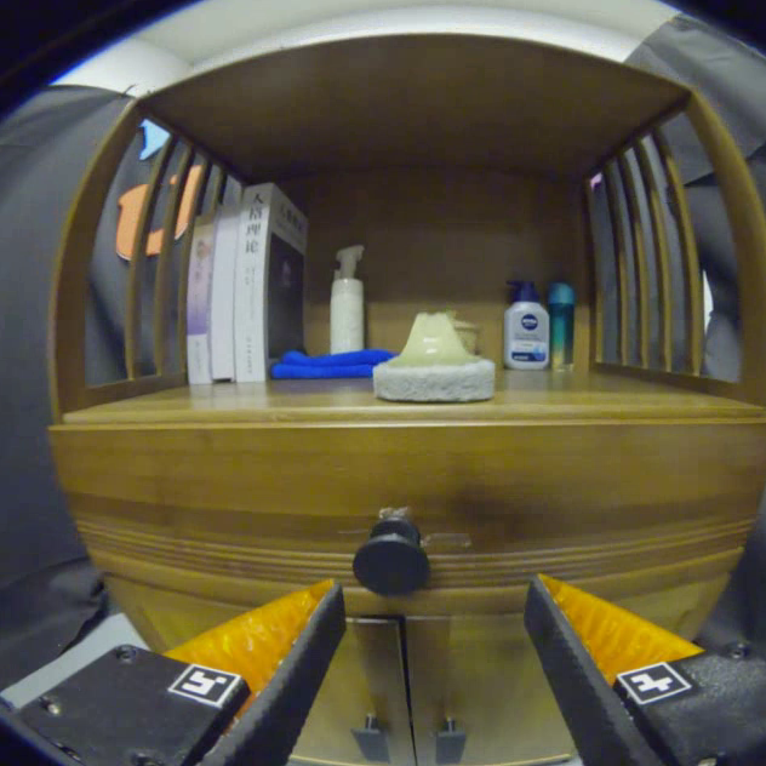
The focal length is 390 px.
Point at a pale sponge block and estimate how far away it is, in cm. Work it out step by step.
Position in the image: (456, 382)
Edges: (374, 383), (493, 379)
Span in pixels = √((493 − 374)² + (383 − 379)²) = 119 px
Real span ≈ 6.8 cm
Depth = focal length × real span ÷ span in pixels = 390 × 6.8 ÷ 119 = 22.3 cm
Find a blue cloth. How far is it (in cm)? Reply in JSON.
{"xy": [348, 364], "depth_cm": 39.9}
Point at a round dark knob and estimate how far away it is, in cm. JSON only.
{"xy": [392, 567], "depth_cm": 17.8}
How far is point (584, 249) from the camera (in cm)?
49.1
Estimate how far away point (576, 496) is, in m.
0.214
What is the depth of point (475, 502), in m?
0.213
